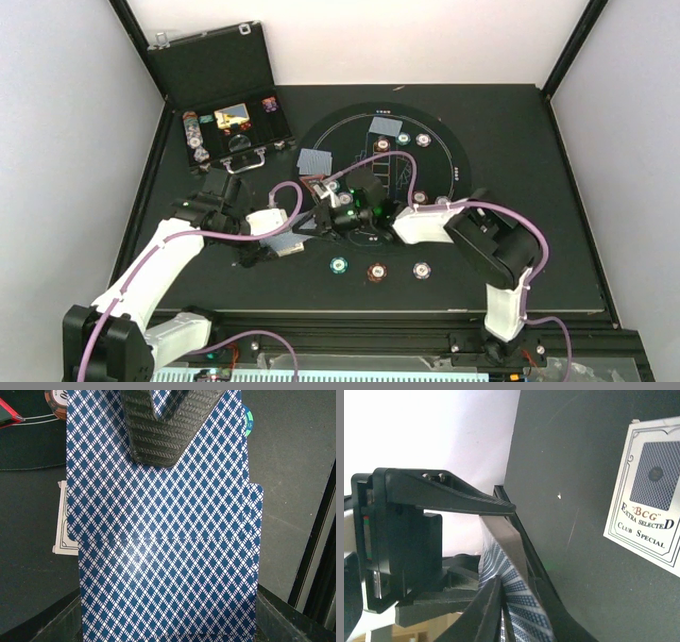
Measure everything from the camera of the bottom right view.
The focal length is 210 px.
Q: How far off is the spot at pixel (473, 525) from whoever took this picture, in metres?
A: Depth: 0.680 metres.
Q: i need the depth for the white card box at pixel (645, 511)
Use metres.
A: Looks like 0.136 metres.
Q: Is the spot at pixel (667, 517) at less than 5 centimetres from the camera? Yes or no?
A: No
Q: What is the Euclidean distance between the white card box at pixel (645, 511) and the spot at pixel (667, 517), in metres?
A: They're about 0.015 metres apart.
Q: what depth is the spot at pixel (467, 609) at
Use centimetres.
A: Approximately 6.3 centimetres.
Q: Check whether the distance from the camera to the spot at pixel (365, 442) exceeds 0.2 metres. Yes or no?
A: Yes
